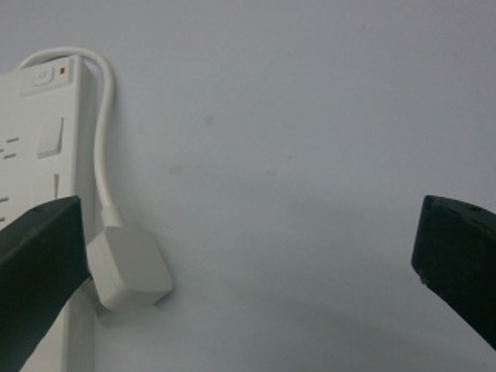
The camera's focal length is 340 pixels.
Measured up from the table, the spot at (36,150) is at 24 mm.
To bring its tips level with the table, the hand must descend 69 mm.
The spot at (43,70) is 27 mm above the table.
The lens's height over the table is 170 mm.
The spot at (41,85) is 26 mm above the table.
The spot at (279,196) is 0 mm above the table.
